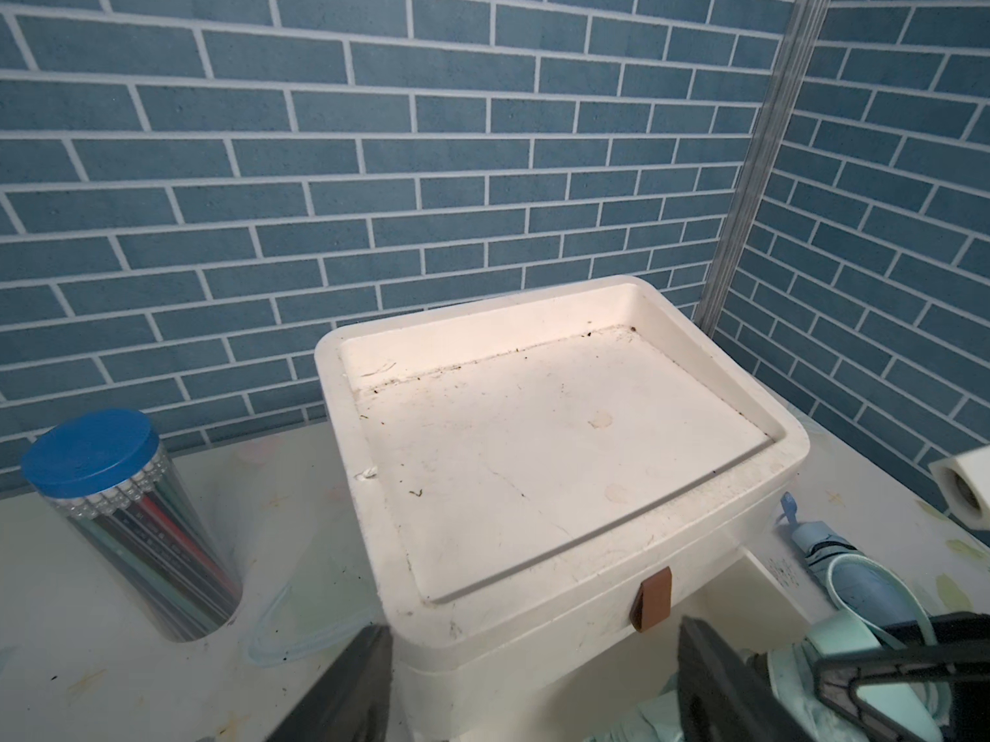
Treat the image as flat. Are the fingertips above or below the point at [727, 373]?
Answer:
below
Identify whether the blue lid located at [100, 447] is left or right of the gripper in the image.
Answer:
left
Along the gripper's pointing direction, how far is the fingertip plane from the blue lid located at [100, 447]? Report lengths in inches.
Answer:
7.2in
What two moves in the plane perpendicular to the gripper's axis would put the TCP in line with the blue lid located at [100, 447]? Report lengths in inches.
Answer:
left 11.4in; down 3.3in
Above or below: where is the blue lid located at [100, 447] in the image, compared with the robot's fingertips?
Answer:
above
